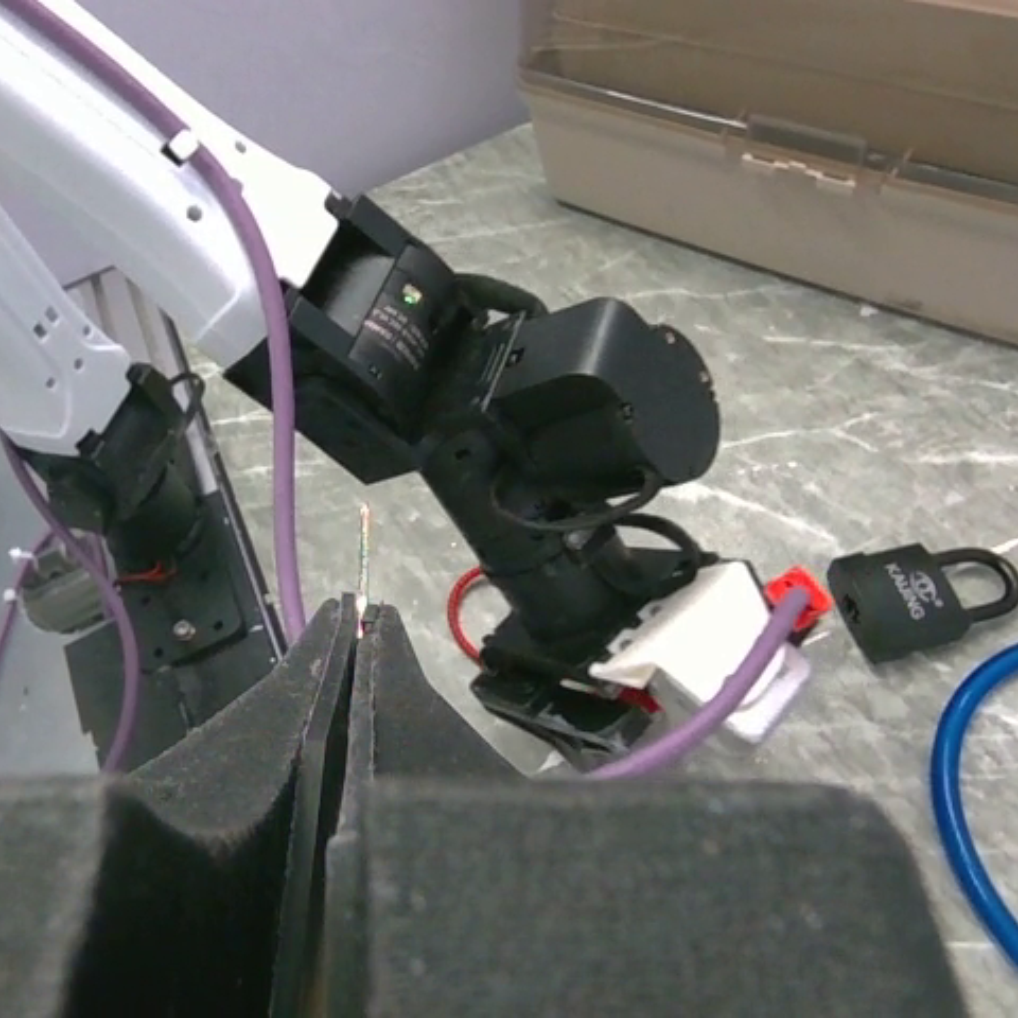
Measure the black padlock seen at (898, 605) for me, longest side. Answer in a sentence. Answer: Measured along its longest side, the black padlock seen at (898, 605) is about 3.7in.
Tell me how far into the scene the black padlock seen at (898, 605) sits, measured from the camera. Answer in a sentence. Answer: Measured from the camera, the black padlock seen at (898, 605) is 18.3in away.
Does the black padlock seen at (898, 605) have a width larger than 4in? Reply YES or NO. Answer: NO
